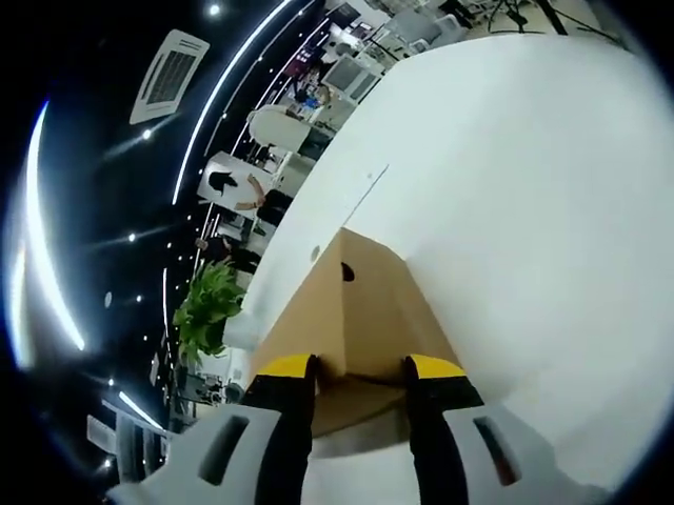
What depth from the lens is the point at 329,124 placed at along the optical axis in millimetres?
2595

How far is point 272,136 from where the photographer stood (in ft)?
7.03

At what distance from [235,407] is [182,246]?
667.6cm

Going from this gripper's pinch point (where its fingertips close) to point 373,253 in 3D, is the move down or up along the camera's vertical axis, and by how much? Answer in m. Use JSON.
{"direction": "up", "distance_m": 0.059}

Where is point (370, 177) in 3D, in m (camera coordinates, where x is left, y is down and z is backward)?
(-0.032, -0.161, -0.427)

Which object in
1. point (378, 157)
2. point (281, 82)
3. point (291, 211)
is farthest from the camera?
point (281, 82)

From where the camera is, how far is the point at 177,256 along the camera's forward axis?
15.056 ft

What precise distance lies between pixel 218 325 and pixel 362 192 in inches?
23.84

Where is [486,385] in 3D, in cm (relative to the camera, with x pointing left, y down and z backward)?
(-10.3, 10.1, -13.0)

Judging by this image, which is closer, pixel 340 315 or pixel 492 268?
pixel 340 315

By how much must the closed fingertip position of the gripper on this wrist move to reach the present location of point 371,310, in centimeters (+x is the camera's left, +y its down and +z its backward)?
(0.1, -2.1, -0.9)

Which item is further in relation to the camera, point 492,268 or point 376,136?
point 376,136

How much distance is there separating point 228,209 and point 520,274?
6.49 m

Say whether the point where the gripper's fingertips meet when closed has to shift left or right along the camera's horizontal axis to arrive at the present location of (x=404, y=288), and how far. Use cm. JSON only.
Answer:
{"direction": "right", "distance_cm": 3.4}

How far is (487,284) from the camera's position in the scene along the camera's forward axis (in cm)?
16.6

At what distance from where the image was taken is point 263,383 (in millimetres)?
78

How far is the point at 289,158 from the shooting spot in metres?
2.87

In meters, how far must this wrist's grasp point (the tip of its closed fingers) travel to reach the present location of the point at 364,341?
0.02

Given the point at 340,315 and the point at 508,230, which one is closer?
the point at 340,315

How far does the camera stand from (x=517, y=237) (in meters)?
0.15

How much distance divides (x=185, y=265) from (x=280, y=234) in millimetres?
6408

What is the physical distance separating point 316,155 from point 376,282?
2.70m

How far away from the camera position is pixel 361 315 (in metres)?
0.13

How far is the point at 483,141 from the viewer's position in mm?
213

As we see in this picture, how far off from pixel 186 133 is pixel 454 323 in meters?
4.36

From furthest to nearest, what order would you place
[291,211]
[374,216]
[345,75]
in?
[345,75] → [291,211] → [374,216]

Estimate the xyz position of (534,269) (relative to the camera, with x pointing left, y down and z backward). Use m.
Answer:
(-0.142, 0.010, -0.133)
